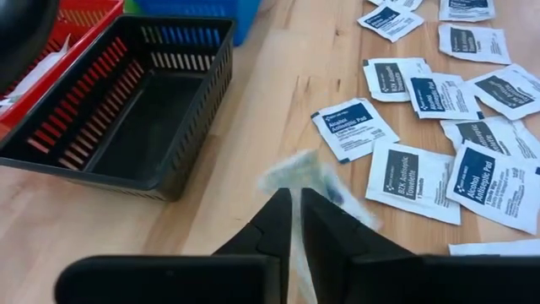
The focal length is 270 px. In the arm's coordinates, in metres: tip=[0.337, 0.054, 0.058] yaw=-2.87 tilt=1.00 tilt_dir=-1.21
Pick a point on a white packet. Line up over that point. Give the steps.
White packet: pixel (349, 122)
Where the gripper would land: (304, 252)
Gap right in the picture ~ 0.042 m
Gap up in the picture ~ 0.096 m
Picture right, in the arm's axes = (cos(yaw), sin(yaw)) = (cos(-2.87), sin(-2.87)) = (-0.963, -0.268)
Picture up, in the arm's axes = (-sin(yaw), cos(yaw)) = (0.268, -0.963)
Move = gap right * picture right + gap up * picture up = 0.042 * (-0.963, -0.268) + 0.096 * (0.268, -0.963) = (-0.015, -0.104) m
Target = tip + move = (0.337, 0.054) + (-0.015, -0.104) = (0.322, -0.050) m
Distance to move = sqrt((-0.015)**2 + (-0.104)**2) = 0.105 m
Lined up already (within 0.02 m)? 0.105 >= 0.02, so no
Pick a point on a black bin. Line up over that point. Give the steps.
Black bin: pixel (111, 132)
Where the gripper would land: (304, 252)
Gap right in the picture ~ -0.152 m
Gap up in the picture ~ 0.102 m
Picture right, in the arm's axes = (cos(yaw), sin(yaw)) = (cos(-2.87), sin(-2.87)) = (-0.963, -0.268)
Picture up, in the arm's axes = (-sin(yaw), cos(yaw)) = (0.268, -0.963)
Move = gap right * picture right + gap up * picture up = -0.152 * (-0.963, -0.268) + 0.102 * (0.268, -0.963) = (0.174, -0.057) m
Target = tip + move = (0.337, 0.054) + (0.174, -0.057) = (0.511, -0.003) m
Distance to move = sqrt(0.174**2 + (-0.057)**2) = 0.183 m
Lined up already (within 0.02 m)? 0.183 >= 0.02, so no
